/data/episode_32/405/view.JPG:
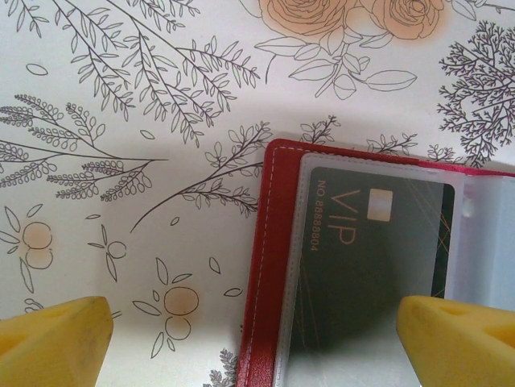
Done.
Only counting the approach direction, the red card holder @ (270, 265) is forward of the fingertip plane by 22 millimetres.
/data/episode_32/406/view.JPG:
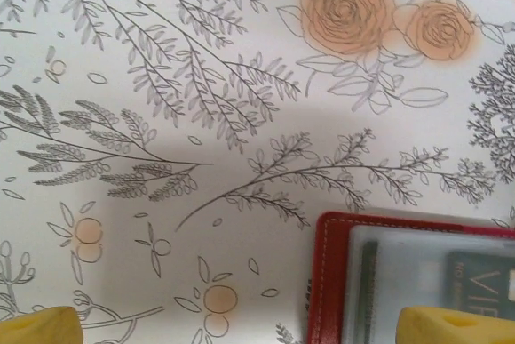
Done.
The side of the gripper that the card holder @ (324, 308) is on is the right.
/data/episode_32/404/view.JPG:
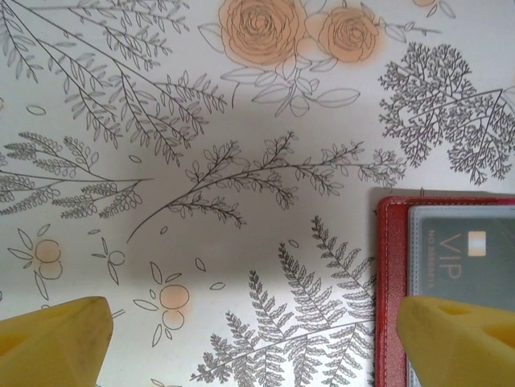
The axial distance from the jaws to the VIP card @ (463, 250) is 44 millimetres.
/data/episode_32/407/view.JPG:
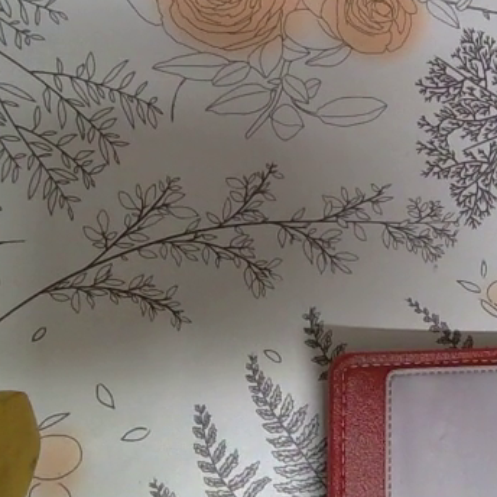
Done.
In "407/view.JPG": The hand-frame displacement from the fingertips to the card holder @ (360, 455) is 13 millimetres to the right, 53 millimetres down and 36 millimetres forward.
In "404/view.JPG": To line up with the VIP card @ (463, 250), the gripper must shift right.
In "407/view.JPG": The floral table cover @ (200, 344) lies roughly 59 millimetres from the fingertips.
